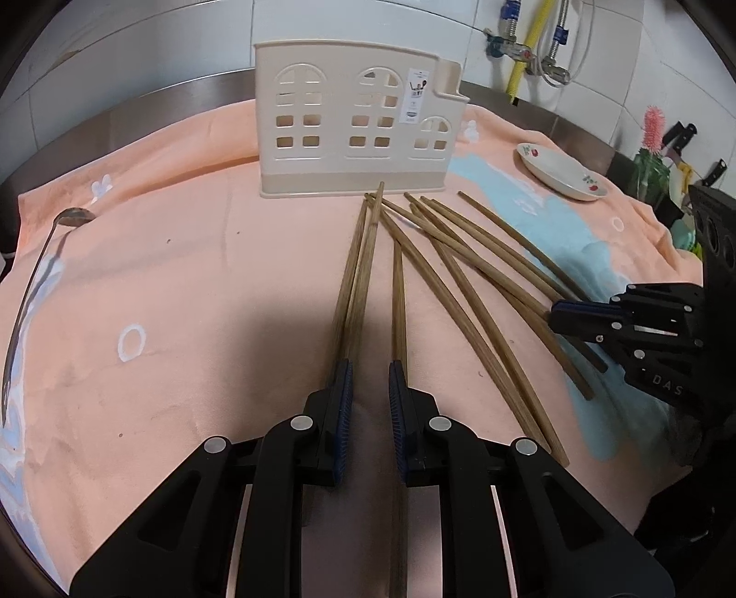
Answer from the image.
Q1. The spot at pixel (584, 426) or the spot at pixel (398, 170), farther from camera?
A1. spot at pixel (398, 170)

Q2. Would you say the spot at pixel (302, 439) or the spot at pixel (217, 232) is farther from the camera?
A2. spot at pixel (217, 232)

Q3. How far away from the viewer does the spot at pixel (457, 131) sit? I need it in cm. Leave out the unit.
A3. 23.5

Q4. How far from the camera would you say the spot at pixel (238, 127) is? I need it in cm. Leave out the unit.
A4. 25.2

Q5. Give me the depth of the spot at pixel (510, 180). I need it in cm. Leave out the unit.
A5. 35.5

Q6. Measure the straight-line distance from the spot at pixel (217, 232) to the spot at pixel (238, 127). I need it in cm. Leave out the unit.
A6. 15.4

